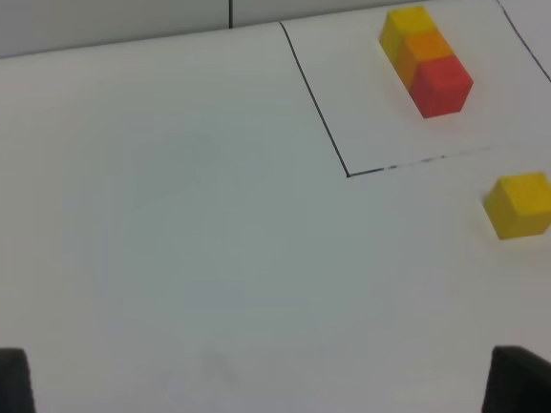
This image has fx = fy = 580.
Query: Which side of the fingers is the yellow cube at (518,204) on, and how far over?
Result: Right 8.5 in.
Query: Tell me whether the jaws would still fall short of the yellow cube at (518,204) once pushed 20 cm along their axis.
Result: Yep.
